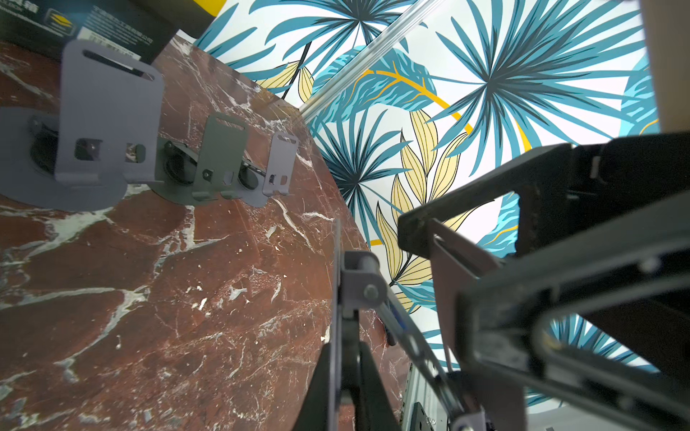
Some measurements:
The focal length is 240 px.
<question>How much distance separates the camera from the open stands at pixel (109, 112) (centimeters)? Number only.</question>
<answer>16</answer>
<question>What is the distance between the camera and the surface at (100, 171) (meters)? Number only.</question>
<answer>0.17</answer>
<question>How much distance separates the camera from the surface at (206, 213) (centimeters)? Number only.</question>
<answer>28</answer>
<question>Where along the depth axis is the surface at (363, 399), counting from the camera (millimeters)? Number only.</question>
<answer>68</answer>
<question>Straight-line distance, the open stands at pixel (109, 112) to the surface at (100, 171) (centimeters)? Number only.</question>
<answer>4</answer>
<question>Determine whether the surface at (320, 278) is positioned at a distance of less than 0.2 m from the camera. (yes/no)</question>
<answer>No</answer>
